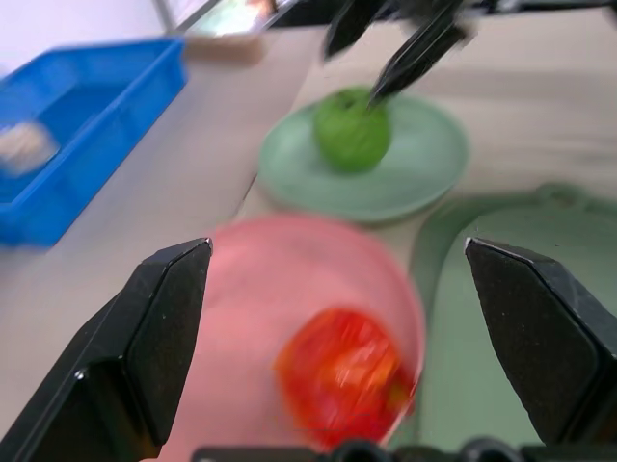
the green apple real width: 7 centimeters
